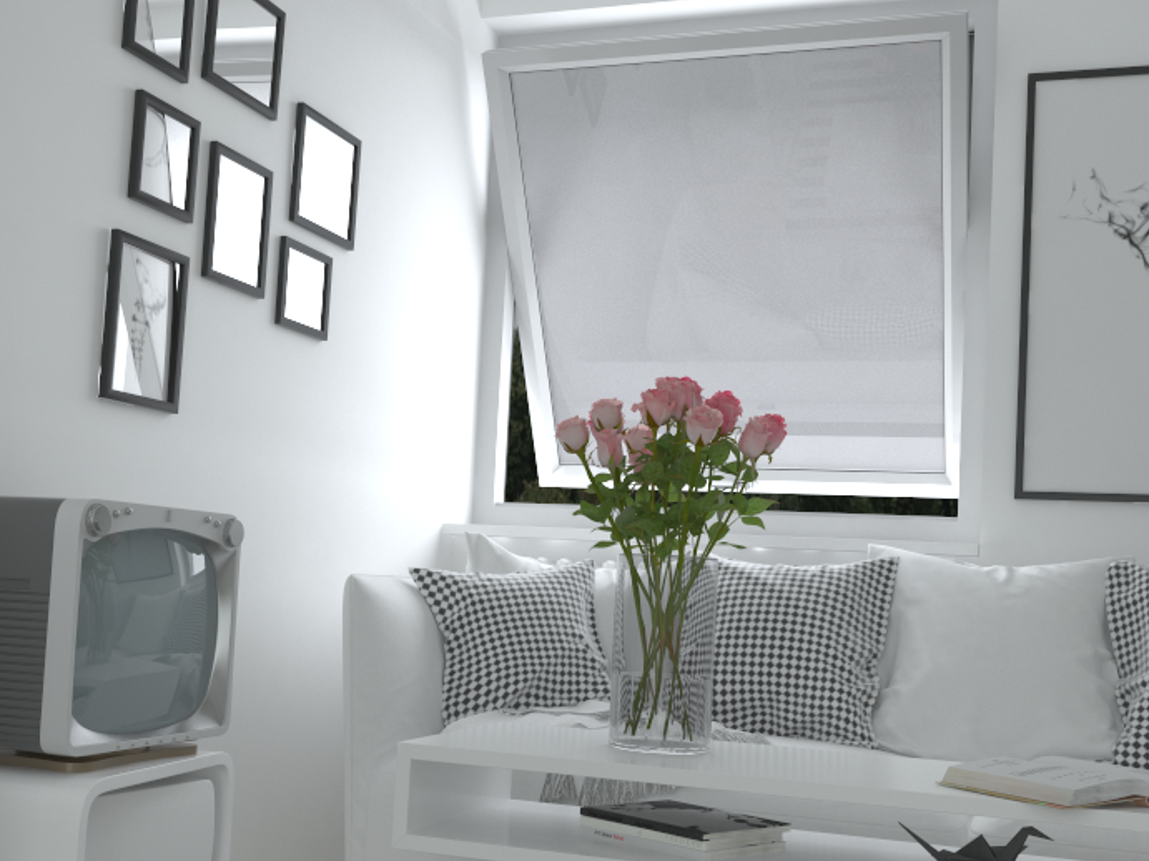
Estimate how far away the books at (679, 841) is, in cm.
230.5
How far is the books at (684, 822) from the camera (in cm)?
230.8
